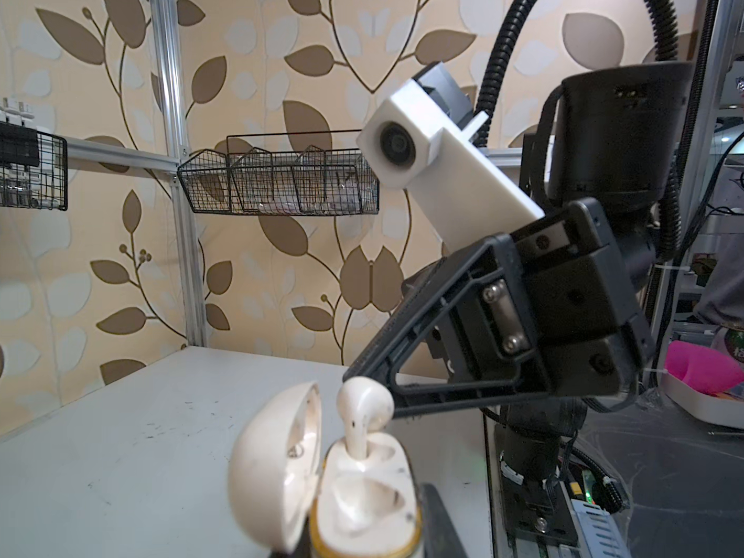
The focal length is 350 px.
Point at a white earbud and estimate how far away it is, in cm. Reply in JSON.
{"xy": [365, 401], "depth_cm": 9.4}
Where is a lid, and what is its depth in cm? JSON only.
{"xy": [277, 445], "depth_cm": 6.7}
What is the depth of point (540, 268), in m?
0.146
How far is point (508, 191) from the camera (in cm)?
15.6
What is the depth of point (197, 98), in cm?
81.1
